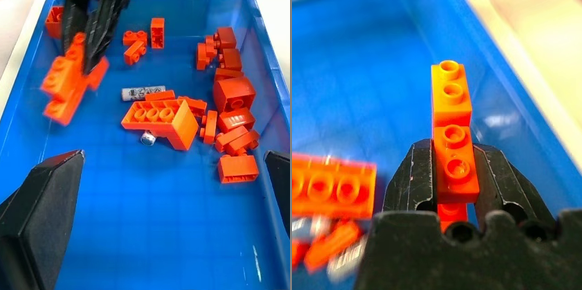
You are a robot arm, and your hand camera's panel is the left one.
Operator: What depth does the camera see the battery seen at (x=143, y=92) at?
Robot: Its depth is about 0.287 m.
Operator: What depth does the camera see the point at (x=168, y=183) at?
Robot: Its depth is about 0.243 m.
Operator: What depth does the camera see the point at (x=182, y=268) at?
Robot: Its depth is about 0.206 m.
Operator: What depth does the camera see the point at (x=69, y=97) at?
Robot: Its depth is about 0.217 m.
Operator: What depth does the camera see the point at (x=239, y=204) at?
Robot: Its depth is about 0.224 m.
Operator: What depth does the camera see the point at (x=55, y=16) at?
Robot: Its depth is about 0.302 m.
Operator: Looking at this photo, what's the depth of the point at (x=244, y=188)?
Robot: 0.230 m.
